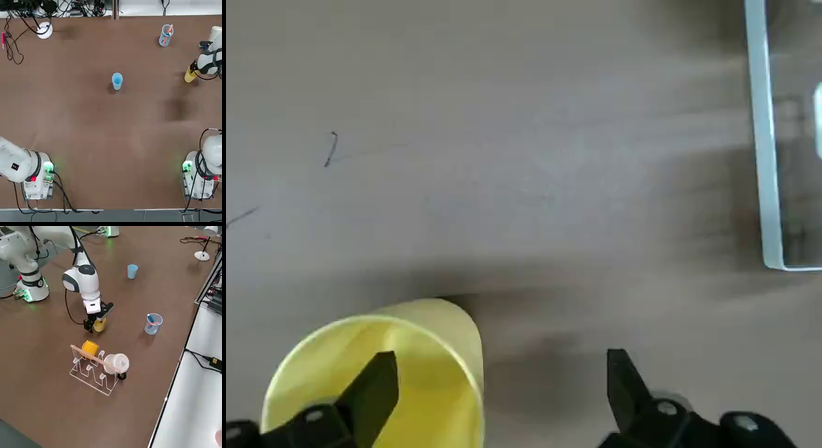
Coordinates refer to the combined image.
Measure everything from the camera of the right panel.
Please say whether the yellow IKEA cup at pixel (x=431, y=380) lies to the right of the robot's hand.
no
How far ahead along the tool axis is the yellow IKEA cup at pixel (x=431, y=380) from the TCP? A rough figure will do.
4 centimetres more.
